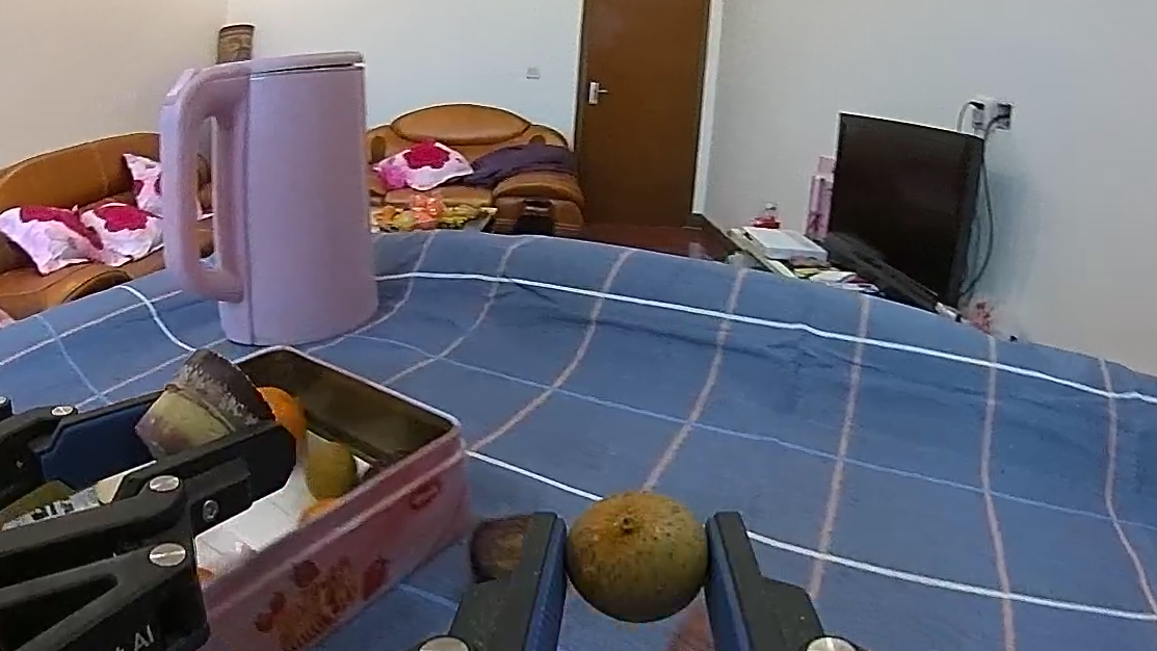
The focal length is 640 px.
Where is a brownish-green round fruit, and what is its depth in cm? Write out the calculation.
Location: (635, 557)
Endpoints: (637, 492), (637, 621)
Size in the image = 621 − 492 = 129 px
True size ≈ 2.3 cm
Distance from the camera = focal length × true size / size in the image = 640 × 2.3 / 129 = 11.4 cm
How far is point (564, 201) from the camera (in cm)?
328.9
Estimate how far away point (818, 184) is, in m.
2.289
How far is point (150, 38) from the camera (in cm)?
262.3
